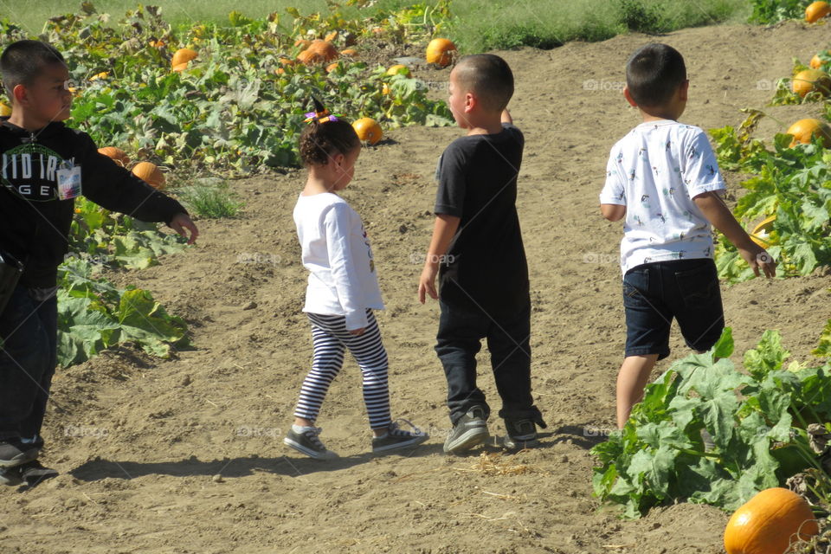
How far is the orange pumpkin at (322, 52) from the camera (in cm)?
2304.7
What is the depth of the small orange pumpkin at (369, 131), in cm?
1848.4
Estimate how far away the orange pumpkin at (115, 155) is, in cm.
1571.9
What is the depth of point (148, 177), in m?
15.453
